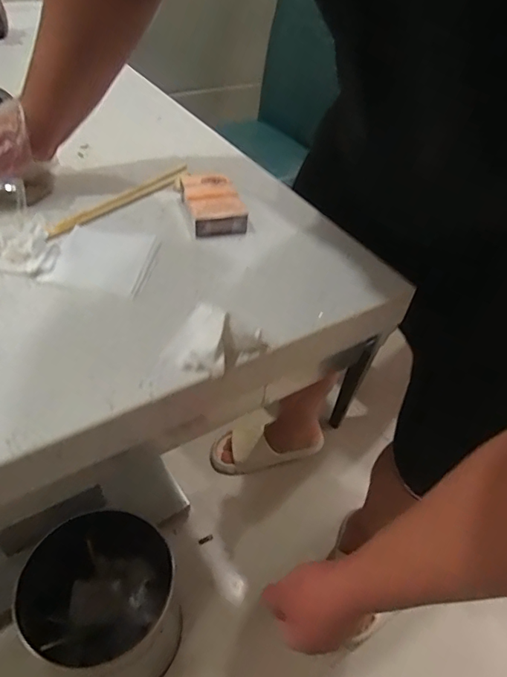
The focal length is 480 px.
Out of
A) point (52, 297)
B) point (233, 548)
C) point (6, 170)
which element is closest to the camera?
point (52, 297)

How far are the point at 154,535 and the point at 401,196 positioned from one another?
0.772 m

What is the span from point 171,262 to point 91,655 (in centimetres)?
67.0

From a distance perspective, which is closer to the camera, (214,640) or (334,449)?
(214,640)

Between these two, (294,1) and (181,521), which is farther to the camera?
(294,1)

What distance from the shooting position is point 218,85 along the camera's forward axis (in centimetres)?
164.1

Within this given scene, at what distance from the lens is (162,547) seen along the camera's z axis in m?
0.931

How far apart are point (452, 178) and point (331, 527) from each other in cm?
82.5

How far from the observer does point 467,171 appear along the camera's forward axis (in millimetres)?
521

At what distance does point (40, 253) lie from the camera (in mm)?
434

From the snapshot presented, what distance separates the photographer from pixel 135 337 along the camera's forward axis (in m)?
0.389

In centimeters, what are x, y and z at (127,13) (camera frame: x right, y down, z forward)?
(-11.7, -30.3, 44.7)

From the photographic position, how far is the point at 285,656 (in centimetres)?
90.1

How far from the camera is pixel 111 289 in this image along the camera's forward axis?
1.401 feet

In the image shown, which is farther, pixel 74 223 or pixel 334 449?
pixel 334 449

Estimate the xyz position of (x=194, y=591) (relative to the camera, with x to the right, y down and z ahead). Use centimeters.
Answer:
(-11.9, 51.0, 96.8)

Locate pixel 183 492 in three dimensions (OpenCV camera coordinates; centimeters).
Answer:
(-15.5, 33.8, 105.8)

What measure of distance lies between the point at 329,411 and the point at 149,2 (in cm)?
95.4

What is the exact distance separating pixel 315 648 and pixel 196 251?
39.3 cm

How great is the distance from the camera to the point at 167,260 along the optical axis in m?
0.467

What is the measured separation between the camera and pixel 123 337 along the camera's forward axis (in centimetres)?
38.9

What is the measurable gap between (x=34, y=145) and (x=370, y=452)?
1042 millimetres

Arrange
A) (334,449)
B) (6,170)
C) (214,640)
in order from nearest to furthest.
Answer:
1. (6,170)
2. (214,640)
3. (334,449)
